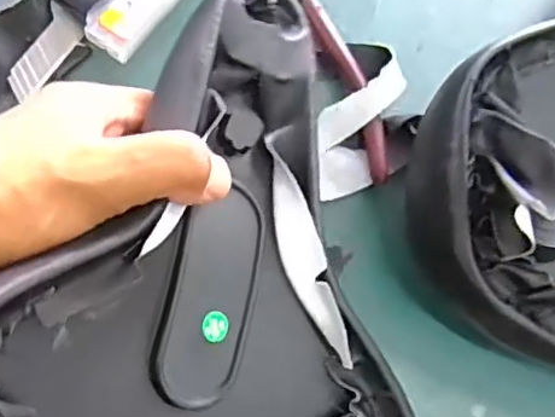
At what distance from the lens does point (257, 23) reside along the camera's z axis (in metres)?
0.262

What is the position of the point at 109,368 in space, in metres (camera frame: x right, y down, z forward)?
(-0.054, 0.051, 0.219)

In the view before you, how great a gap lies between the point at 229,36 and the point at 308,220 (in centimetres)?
7.2

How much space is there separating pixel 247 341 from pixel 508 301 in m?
0.112

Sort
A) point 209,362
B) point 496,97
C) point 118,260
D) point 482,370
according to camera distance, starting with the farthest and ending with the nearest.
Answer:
point 482,370 → point 496,97 → point 209,362 → point 118,260

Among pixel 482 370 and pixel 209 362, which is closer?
pixel 209 362

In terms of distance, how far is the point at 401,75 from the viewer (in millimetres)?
348

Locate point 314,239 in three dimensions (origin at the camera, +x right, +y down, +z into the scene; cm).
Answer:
(1.2, 1.1, 24.9)

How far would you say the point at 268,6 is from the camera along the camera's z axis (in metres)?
0.263

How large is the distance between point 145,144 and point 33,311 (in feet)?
0.189

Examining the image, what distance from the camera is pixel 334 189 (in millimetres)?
339

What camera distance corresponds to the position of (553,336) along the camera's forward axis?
28.8 centimetres

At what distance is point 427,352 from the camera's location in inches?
12.75

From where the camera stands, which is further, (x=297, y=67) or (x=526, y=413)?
(x=526, y=413)

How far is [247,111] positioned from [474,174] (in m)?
0.093

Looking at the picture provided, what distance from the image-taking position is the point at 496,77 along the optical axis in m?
0.300

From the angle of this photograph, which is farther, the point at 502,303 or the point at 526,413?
the point at 526,413

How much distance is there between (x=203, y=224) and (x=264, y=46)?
0.073m

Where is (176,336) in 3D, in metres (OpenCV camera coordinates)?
(-0.033, 0.042, 0.227)

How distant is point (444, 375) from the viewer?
0.322m

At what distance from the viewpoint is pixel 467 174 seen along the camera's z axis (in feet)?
0.932

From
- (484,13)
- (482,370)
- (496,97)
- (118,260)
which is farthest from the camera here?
(484,13)
